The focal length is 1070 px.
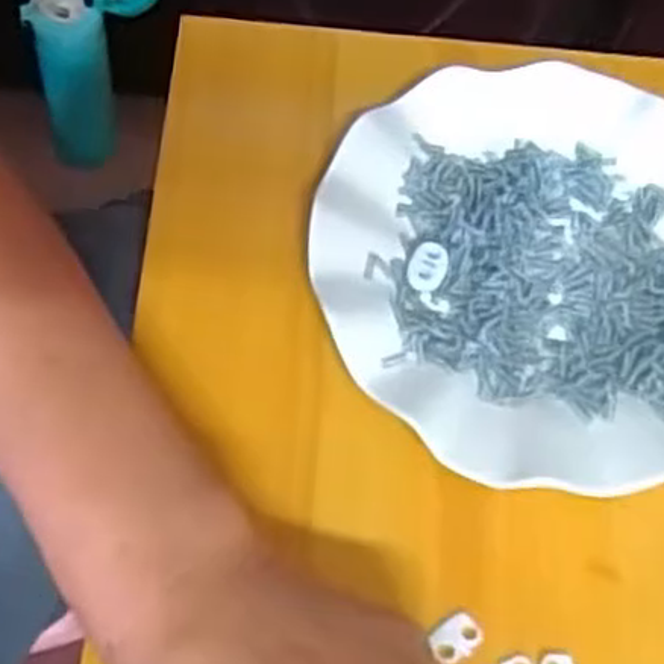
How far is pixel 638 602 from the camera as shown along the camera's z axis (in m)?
0.40

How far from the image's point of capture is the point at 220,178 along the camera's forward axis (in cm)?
43.7

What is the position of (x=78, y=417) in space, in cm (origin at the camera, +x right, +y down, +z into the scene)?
(-8.1, 2.7, 33.9)

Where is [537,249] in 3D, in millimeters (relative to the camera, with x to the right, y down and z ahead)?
(84, -35, 448)

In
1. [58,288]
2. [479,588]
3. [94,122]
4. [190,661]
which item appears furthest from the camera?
[94,122]

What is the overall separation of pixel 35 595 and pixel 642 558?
27.4 cm

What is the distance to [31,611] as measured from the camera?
0.51 meters

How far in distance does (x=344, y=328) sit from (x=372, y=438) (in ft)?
0.14

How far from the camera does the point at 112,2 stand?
841 millimetres

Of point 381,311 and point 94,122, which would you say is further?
point 94,122

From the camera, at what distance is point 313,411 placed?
0.42m

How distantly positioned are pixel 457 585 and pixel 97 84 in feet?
2.13

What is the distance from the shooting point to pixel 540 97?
0.46m

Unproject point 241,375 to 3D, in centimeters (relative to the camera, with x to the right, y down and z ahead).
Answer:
(-3.6, 1.7, 42.3)

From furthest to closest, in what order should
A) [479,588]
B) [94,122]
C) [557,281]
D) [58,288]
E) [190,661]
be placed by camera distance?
[94,122]
[557,281]
[479,588]
[58,288]
[190,661]

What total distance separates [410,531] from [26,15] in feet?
1.98

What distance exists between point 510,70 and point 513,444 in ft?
0.55

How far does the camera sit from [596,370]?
16.74 inches

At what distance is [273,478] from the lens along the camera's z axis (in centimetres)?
41.4

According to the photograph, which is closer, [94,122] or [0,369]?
[0,369]

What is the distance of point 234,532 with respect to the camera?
13.27 inches

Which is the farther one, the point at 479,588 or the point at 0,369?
the point at 479,588

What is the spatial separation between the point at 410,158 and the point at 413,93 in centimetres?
2.9
